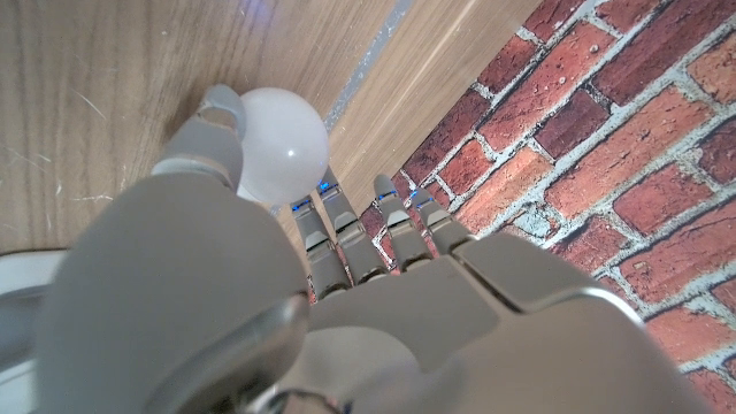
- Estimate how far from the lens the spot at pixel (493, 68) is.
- Approx. 16.5 inches.
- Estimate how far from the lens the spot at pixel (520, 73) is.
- Approx. 15.7 inches.
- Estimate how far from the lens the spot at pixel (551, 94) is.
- Approx. 15.2 inches.
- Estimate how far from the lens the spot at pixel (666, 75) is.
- Approx. 12.9 inches.
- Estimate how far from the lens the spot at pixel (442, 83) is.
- Approx. 14.7 inches.
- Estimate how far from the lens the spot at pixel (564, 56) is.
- Approx. 14.7 inches.
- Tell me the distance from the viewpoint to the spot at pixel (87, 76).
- Approx. 5.3 inches.
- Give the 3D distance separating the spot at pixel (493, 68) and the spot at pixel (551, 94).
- Approx. 3.7 inches.
